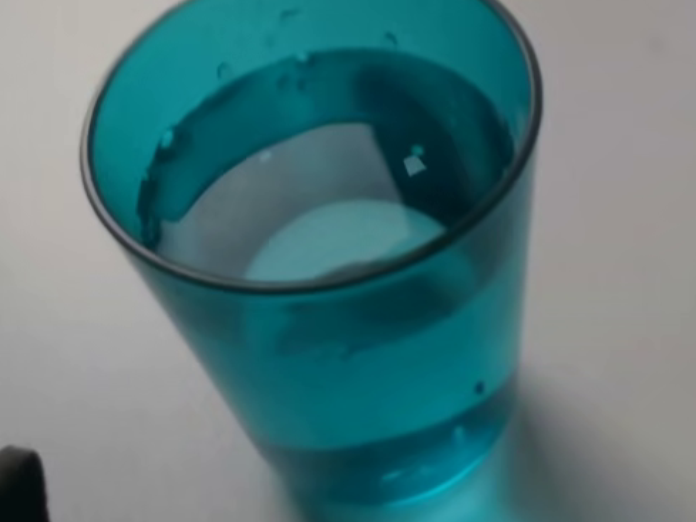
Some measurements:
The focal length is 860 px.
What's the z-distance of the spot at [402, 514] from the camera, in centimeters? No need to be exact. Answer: 19
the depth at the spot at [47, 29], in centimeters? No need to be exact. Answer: 30
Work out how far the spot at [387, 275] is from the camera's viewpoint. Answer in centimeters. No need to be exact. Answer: 11
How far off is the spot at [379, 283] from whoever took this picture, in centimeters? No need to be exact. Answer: 11
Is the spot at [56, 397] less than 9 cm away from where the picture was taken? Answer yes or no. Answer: No
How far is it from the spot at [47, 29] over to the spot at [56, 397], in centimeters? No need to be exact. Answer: 14
